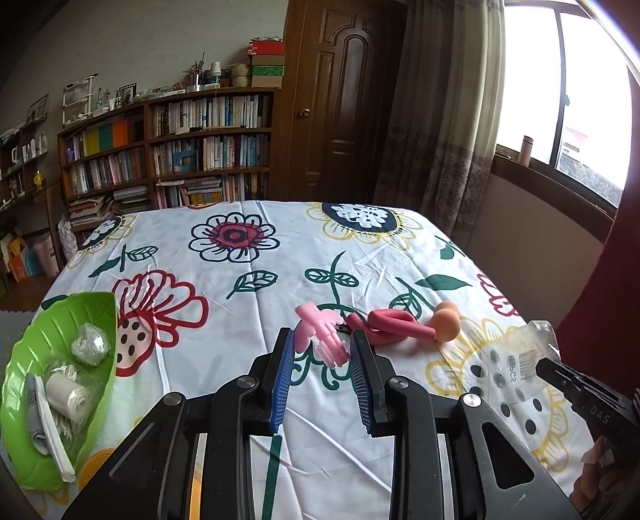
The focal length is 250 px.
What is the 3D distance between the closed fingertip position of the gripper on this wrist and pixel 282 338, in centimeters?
2.7

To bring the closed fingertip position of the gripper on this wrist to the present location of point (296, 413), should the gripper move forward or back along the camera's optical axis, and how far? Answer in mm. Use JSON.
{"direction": "forward", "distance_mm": 48}

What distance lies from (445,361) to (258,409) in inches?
9.26

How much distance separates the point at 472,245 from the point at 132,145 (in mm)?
2146

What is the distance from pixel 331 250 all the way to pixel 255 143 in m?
1.30

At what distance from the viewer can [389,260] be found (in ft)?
1.24

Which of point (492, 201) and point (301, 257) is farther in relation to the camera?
point (492, 201)

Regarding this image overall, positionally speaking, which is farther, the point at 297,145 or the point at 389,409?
the point at 297,145

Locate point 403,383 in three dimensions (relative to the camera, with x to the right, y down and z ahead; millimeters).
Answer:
(28, 38, 73)

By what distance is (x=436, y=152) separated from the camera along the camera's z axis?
122.7 cm

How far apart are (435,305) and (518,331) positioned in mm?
153

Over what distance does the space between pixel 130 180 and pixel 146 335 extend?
1.59 metres

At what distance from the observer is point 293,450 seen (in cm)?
15.2

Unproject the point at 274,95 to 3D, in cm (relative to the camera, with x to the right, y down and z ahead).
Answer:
(-26.6, -101.3, 114.2)

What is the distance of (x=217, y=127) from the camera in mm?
1209

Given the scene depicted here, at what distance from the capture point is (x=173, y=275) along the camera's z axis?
0.28 m

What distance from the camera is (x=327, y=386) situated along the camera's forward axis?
0.665 ft

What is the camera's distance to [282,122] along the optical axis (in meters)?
1.41

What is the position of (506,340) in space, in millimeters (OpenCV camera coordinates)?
(258, 96, 260)

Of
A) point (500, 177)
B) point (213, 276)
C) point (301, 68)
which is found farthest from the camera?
point (301, 68)

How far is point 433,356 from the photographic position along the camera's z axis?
23.8 cm

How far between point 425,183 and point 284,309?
1.45 m

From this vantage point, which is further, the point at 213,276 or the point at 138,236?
the point at 138,236

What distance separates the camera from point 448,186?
1.18 metres

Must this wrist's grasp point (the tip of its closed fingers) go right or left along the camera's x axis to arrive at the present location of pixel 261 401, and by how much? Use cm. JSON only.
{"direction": "left", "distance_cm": 1.9}

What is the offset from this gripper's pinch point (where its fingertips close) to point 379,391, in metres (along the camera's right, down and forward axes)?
(0.019, 0.004, -0.059)

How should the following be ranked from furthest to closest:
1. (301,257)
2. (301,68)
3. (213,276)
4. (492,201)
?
(301,68) > (492,201) > (301,257) > (213,276)
